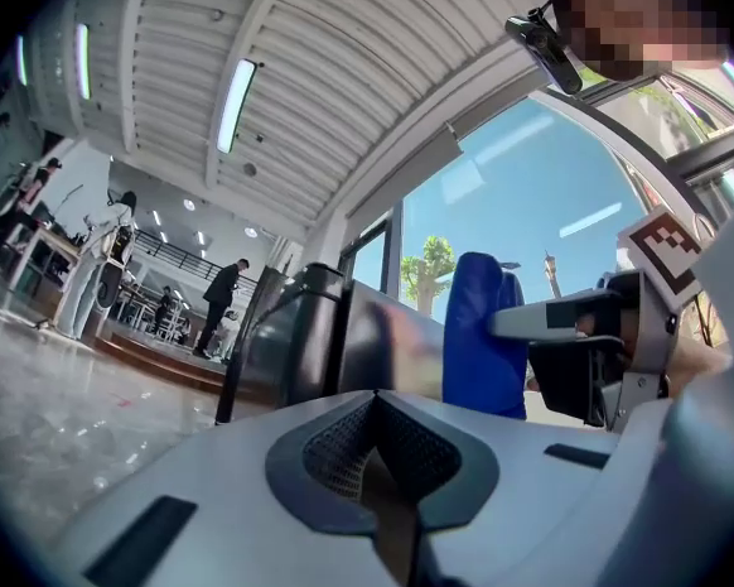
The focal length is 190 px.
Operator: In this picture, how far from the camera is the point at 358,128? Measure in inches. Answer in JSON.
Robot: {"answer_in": 74.8}
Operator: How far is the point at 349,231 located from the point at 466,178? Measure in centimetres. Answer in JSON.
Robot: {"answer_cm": 153.8}
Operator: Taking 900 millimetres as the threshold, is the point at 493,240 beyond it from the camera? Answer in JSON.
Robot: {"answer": true}
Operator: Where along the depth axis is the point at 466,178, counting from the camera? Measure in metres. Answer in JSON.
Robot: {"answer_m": 1.481}
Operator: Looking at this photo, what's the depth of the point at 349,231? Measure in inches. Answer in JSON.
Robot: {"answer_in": 98.2}
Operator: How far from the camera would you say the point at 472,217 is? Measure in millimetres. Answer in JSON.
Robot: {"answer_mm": 1310}
